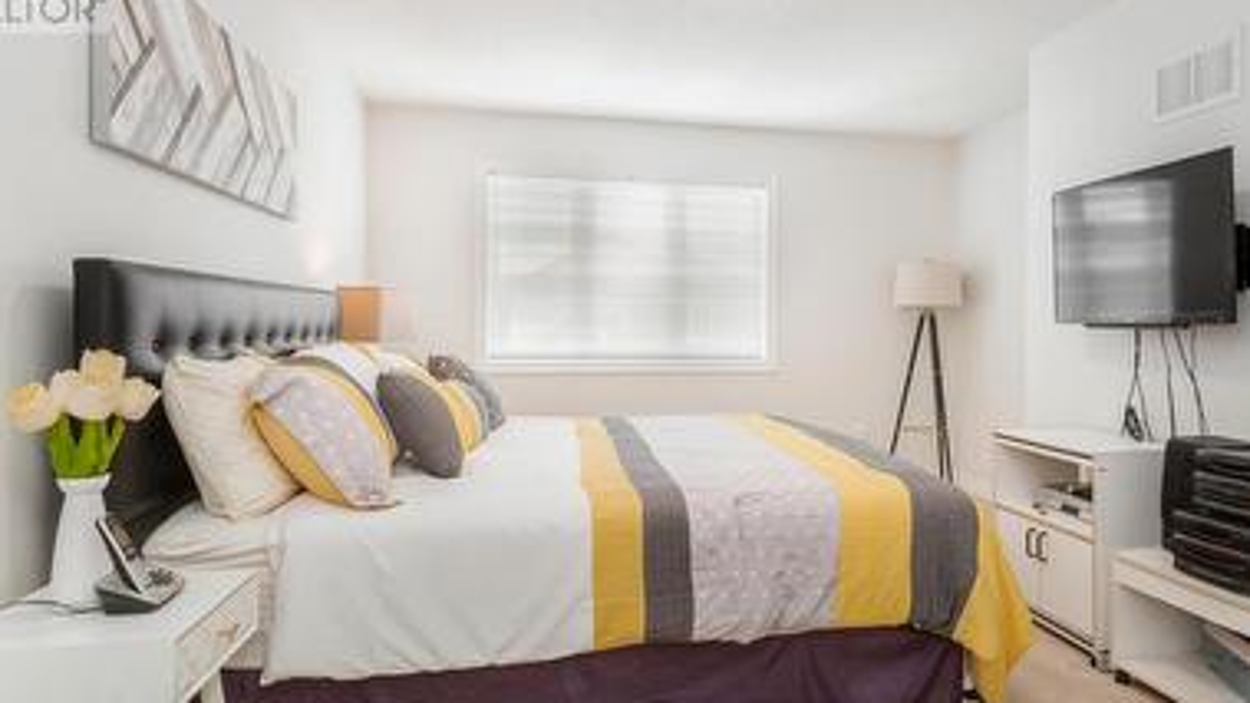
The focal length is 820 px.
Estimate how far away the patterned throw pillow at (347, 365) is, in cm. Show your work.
Edges: (294, 352), (376, 398)
Actual span: about 28.6 cm
Span in pixels = sqrt((376 - 294)^2 + (398 - 352)^2) = 94 px
Distance = focal length * actual span / span in pixels = 820 * 28.6 / 94 = 249.5 cm
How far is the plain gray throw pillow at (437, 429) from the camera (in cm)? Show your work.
Edges: (424, 370), (424, 473)
Actual span: about 29.3 cm
Span in pixels = 473 - 370 = 103 px
Distance = focal length * actual span / span in pixels = 820 * 29.3 / 103 = 233.3 cm
